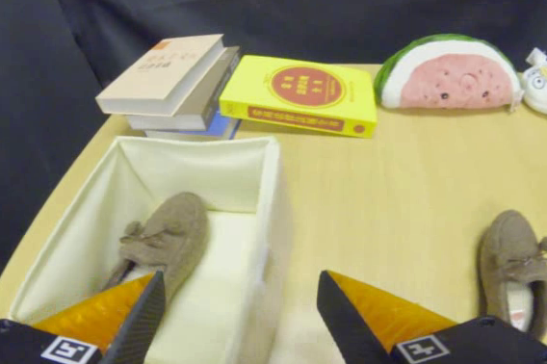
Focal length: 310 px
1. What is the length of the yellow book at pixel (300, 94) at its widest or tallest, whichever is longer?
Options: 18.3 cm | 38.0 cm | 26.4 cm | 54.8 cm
26.4 cm
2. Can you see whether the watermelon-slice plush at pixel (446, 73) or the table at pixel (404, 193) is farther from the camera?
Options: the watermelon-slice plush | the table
the watermelon-slice plush
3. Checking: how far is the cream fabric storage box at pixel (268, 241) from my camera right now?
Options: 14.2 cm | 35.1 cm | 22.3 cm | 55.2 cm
22.3 cm
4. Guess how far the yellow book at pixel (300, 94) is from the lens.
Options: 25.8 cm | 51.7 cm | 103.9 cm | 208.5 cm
51.7 cm
